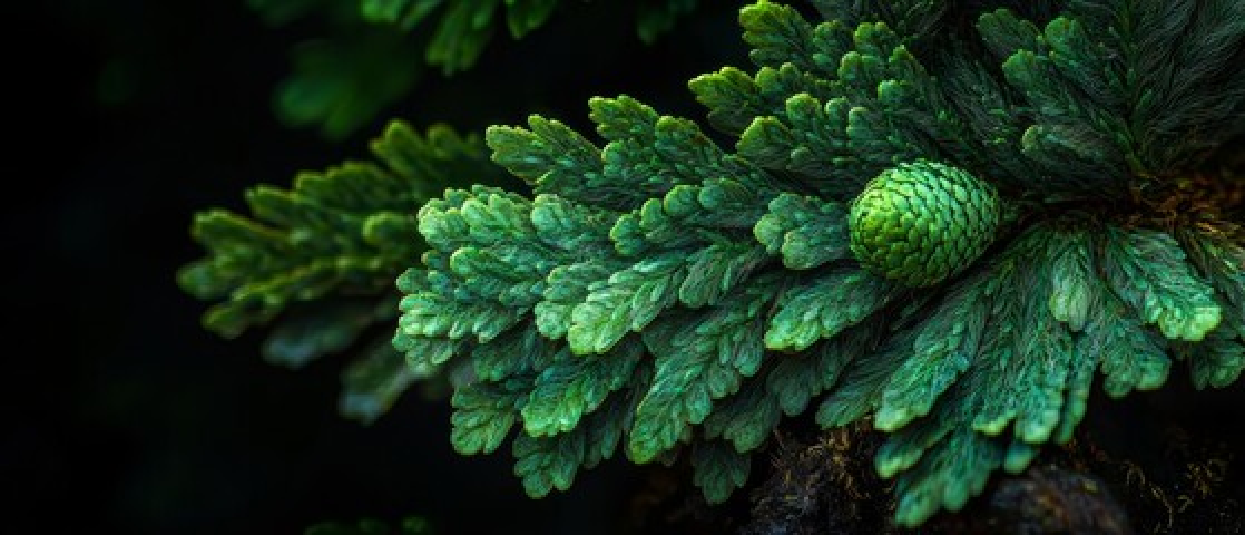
**Tell me the width of the green cone in the real world. (in centimetres)**
1.7

**At what distance from the camera does the green cone appear in centimetres?**
28.3

